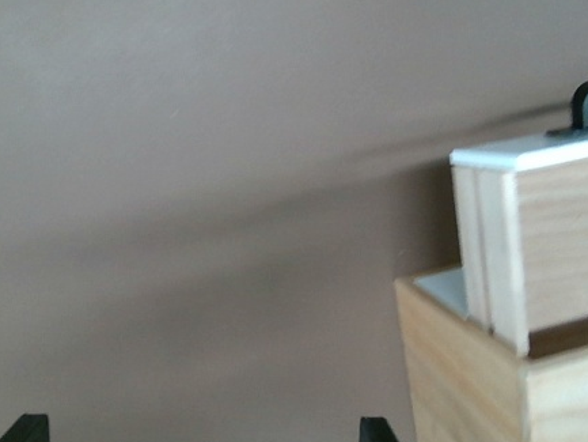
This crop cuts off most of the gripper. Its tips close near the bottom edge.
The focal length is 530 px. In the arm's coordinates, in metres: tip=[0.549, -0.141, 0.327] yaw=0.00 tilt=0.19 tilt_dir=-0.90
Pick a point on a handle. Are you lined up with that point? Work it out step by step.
Handle: at (583, 97)
Going straight down, the gripper lands at: (183, 214)
Error right in the image ≈ 0.280 m
Error up in the image ≈ 0.096 m
Image right, in the arm's axes = (cos(yaw), sin(yaw)) = (cos(0.00), sin(0.00)) = (1.000, 0.000)
Image up, in the arm's axes = (-sin(yaw), cos(yaw)) = (0.000, 1.000)
Move = error right × image right + error up × image up = 0.280 × (1.000, 0.000) + 0.096 × (0.000, 1.000) = (0.280, 0.096) m
Goal = tip + move = (0.549, -0.141) + (0.280, 0.096) = (0.829, -0.045) m
Length of the move = √(0.280² + 0.096²) = 0.296 m
Lined up (within 0.02 m)? 0.296 ≥ 0.02, so no
